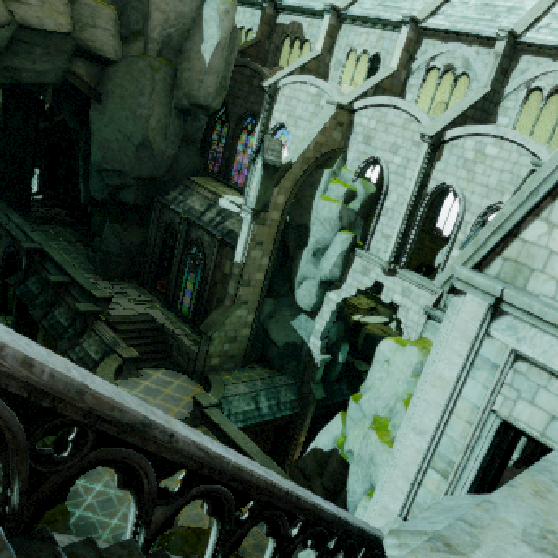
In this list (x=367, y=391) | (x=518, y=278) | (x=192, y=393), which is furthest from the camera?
(x=192, y=393)

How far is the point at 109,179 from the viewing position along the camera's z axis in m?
32.6

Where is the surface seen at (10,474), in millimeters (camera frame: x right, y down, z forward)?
(-1521, 1143, 3120)

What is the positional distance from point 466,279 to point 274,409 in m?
22.8

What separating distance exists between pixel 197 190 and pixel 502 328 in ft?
89.1

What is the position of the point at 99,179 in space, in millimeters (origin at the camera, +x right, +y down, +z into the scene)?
(-10444, -5724, 33718)

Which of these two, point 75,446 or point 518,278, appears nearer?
point 75,446

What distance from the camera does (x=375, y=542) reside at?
692 centimetres

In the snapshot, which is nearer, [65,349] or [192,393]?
[192,393]

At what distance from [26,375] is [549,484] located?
2677 mm

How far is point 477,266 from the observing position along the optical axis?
7.60m

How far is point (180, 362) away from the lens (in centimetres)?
2921

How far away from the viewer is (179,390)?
2718 centimetres

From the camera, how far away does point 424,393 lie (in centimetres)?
808

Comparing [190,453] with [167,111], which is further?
[167,111]

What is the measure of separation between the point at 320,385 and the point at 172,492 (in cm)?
2600

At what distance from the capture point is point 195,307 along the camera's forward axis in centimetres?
3087

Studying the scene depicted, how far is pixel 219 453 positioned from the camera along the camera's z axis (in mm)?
4043

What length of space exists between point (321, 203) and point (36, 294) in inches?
745

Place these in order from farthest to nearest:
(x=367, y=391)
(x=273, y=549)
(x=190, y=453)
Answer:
(x=367, y=391) → (x=273, y=549) → (x=190, y=453)

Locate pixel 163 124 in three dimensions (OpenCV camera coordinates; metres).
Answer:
(-6.18, -8.40, 31.14)

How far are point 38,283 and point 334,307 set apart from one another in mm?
19007

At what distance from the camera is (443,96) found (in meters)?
37.7
